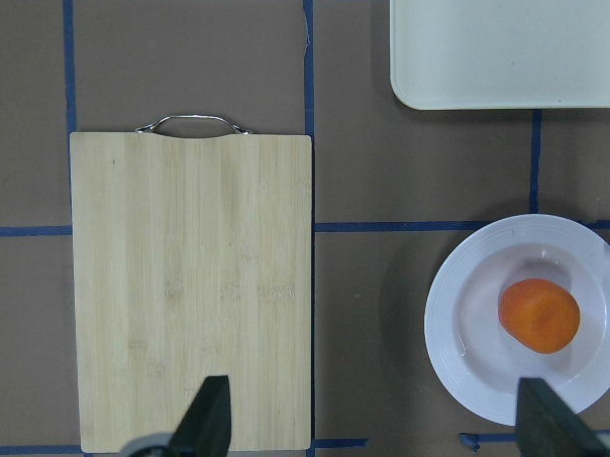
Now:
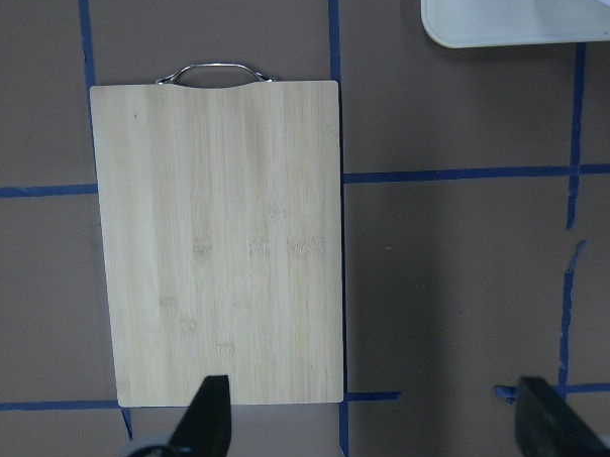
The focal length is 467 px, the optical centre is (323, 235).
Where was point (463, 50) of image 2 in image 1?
[429, 112]
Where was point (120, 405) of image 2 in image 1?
[83, 450]
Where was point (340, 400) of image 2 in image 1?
[307, 446]
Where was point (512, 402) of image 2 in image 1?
[476, 449]
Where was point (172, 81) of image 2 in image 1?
[151, 130]
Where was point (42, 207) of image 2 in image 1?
[15, 247]
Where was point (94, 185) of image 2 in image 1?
[69, 226]
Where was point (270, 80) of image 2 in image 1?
[246, 132]
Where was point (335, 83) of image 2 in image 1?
[309, 137]
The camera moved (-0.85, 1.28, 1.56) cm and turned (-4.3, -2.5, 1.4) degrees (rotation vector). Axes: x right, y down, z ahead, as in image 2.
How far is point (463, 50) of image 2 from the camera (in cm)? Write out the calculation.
Same point in image 1: (429, 112)
Lens distortion: small
Corrected for the turn = (429, 112) rotated by (4.3, 2.5, -1.4) degrees = (450, 69)
Parallax in y = 69 − 50 = 19 px
Pixels from centre = 69 − 235 = -166 px
Depth = (focal length × move down − pixels from centre × move ahead) ÷ parallax = (467 × 1.28 − (-166) × 1.56) ÷ 19 = (597.76 − (-258.96)) ÷ 19 = 856.72 ÷ 19 = 45.1 cm
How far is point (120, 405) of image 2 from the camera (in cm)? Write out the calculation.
Same point in image 1: (83, 450)
Lens distortion: small
Corrected for the turn = (83, 450) rotated by (4.3, 2.5, -1.4) degrees = (120, 410)
Parallax in y = 410 − 405 = 5 px, too small to triangulate
Estimated depth ≈ 49.7 cm
